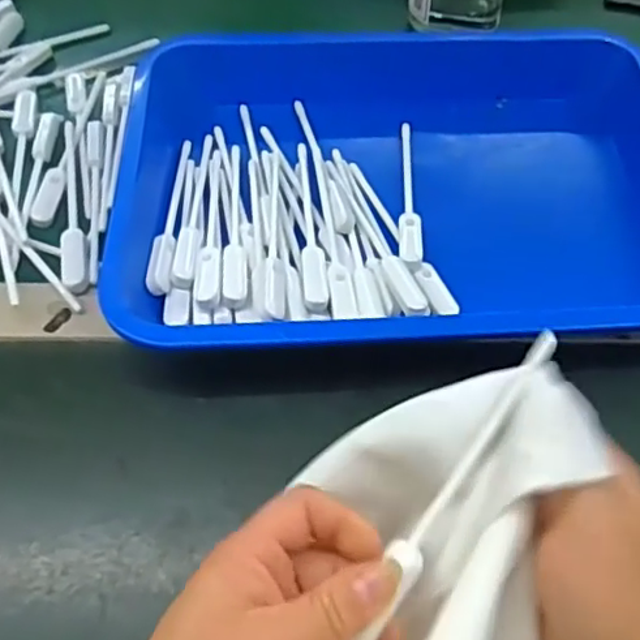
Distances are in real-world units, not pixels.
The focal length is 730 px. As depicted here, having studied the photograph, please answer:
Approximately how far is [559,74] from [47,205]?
37.3cm

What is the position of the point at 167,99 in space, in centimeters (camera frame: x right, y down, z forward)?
(-10.5, -15.3, 50.9)

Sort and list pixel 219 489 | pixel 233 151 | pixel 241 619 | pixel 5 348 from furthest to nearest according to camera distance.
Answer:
pixel 233 151 → pixel 5 348 → pixel 219 489 → pixel 241 619

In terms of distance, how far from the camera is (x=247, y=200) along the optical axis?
1.559 ft

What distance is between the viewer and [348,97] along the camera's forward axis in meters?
0.552

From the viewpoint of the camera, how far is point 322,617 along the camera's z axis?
26.1cm

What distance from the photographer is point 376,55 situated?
21.73 inches

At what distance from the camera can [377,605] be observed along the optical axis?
0.264 m

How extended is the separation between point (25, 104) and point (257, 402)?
29.0cm

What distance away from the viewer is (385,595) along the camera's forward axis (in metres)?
0.265

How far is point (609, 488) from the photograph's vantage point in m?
0.264

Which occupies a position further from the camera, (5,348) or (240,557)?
(5,348)

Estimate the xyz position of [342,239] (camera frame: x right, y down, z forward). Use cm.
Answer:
(1.4, -5.0, 45.1)

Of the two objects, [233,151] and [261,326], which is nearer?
[261,326]

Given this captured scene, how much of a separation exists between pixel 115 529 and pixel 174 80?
0.307 m

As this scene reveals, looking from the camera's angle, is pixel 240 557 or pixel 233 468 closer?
pixel 240 557

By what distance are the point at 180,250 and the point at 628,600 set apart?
0.999ft

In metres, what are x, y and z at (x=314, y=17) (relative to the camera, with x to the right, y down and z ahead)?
(-0.004, -0.286, 0.685)

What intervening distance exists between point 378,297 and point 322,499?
0.159 meters

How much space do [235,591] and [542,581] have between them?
0.115 meters

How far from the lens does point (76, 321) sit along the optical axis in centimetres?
43.8

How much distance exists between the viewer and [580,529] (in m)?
0.261

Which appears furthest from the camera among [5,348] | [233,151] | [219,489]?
[233,151]
